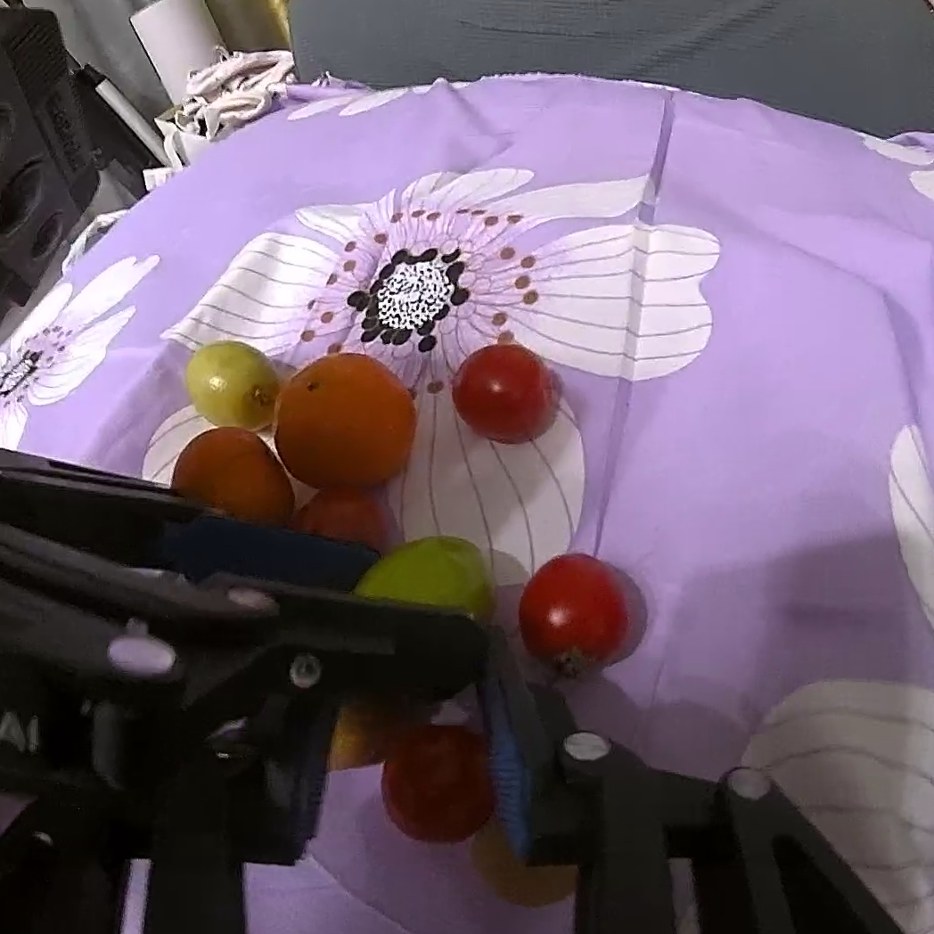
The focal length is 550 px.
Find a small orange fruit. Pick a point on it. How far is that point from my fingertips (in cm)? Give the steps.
Where the fingertips would meet: at (416, 655), depth ≈ 12.9 cm
Small orange fruit: at (342, 413), depth ≈ 15.9 cm
Ahead = object depth - fingertip depth = 15.9 - 12.9 = 3.0 cm
Right of the fingertips ≈ -2.2 cm
Down from the fingertips ≈ -6.3 cm
Distance = √(ahead² + right² + down²) = √(3.0² + (-2.2)² + (-6.3)²) = 7.3 cm
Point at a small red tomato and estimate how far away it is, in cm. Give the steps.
Position in the image: (505, 389)
Edge pixels: (452, 393), (557, 393)
Span in pixels = 557 - 452 = 105 px
Real span ≈ 3.4 cm
Depth = focal length · real span / span in pixels = 550 · 3.4 / 105 = 17.8 cm
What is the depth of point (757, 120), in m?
0.274
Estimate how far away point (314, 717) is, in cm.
8.2
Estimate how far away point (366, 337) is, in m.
0.222
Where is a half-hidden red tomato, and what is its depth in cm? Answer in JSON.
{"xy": [436, 788], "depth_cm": 10.5}
